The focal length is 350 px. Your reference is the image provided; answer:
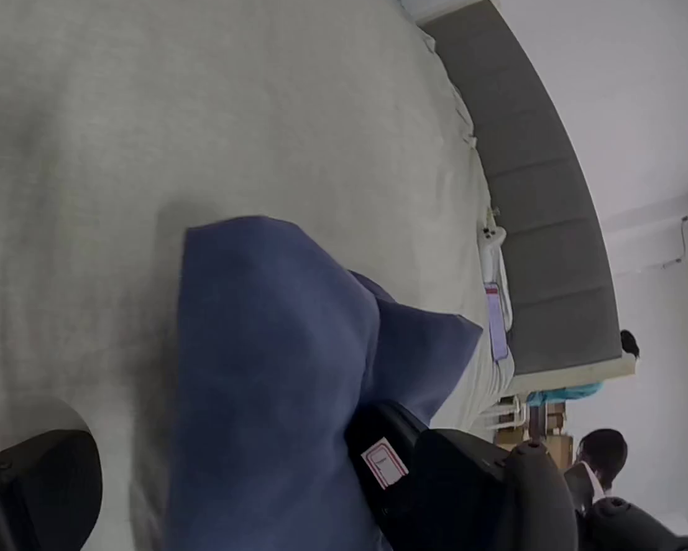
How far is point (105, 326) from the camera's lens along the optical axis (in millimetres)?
88

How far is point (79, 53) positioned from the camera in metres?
0.084

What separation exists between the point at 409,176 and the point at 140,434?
0.375 m

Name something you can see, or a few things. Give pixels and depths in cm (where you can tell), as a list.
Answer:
- person [598, 456]
- grey headboard [538, 194]: 78.8 cm
- shirt [269, 437]

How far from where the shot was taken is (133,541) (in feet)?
0.257

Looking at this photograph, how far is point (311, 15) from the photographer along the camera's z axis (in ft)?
0.861

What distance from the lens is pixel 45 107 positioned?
74mm

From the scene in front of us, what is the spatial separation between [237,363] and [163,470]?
4.7 centimetres

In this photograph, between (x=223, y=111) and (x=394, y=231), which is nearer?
(x=223, y=111)

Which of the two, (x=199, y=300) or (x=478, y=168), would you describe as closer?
(x=199, y=300)

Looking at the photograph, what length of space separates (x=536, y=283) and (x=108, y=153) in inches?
33.92

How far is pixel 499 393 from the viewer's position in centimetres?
70.2

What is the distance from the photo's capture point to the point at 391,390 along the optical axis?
0.190 metres

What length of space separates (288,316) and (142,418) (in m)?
0.059

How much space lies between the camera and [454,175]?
2.022 ft

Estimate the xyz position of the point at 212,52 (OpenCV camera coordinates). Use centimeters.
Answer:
(-6.1, -11.5, 14.7)

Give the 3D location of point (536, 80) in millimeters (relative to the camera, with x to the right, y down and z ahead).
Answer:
(569, -521, 811)
